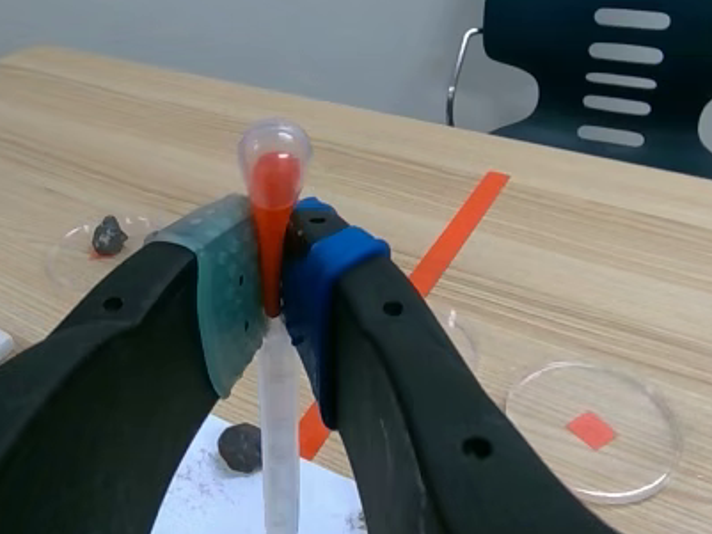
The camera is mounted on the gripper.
What is the depth value of point (627, 212) in cm? Round it.
54 cm

How far apart, point to point, are point (627, 212) and point (48, 203) in cm? Round it.
48 cm

Guess how far point (208, 476) is from the lens. I need it in cm. Round it.
37 cm

How far is it from point (322, 311) over to point (515, 130) in cm? Round it.
117 cm

